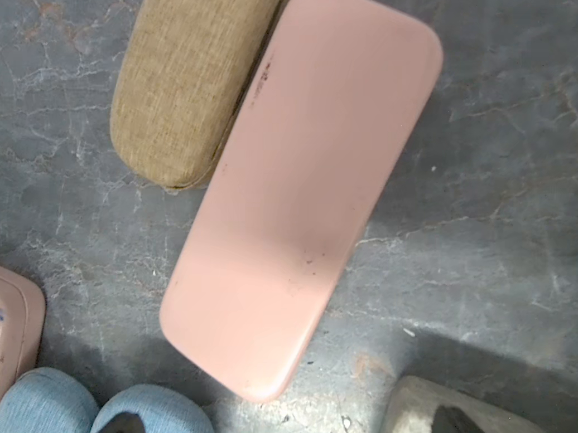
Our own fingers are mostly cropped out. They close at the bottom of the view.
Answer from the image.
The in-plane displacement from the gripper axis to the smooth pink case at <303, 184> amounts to 0.005 m right and 0.030 m up.
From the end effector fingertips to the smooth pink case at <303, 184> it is 0.086 m.
